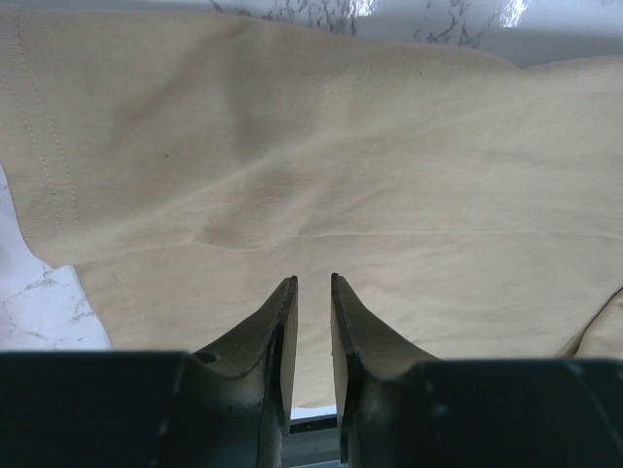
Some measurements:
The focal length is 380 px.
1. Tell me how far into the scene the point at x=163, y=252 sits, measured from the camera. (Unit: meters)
0.197 meters
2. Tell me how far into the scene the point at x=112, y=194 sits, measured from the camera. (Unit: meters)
0.154 meters
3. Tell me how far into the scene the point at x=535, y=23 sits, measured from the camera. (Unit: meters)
0.145 meters
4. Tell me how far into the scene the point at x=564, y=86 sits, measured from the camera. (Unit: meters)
0.147 meters
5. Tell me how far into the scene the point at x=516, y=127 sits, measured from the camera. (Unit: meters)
0.164 meters
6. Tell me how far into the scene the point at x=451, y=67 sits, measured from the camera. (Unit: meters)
0.133 meters
